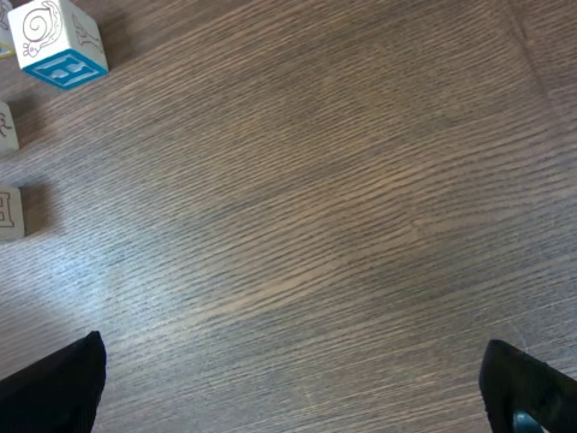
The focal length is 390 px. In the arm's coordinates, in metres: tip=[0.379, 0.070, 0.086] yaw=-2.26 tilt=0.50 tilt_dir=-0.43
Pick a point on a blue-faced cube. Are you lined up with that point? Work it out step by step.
Blue-faced cube: at (58, 40)
Spot straight below the gripper: (322, 297)
Gap right in the picture ≈ -0.127 m
Gap up in the picture ≈ 0.124 m
Picture right, in the arm's axes = (cos(yaw), sin(yaw)) = (cos(-2.26), sin(-2.26)) = (-0.636, -0.772)
Picture up, in the arm's axes = (-sin(yaw), cos(yaw)) = (0.772, -0.636)
Move = gap right × picture right + gap up × picture up = -0.127 × (-0.636, -0.772) + 0.124 × (0.772, -0.636) = (0.176, 0.019) m
Goal = tip + move = (0.379, 0.070) + (0.176, 0.019) = (0.555, 0.089) m
Length of the move = √(0.176² + 0.019²) = 0.177 m
Lined up (within 0.02 m)? 0.177 ≥ 0.02, so no
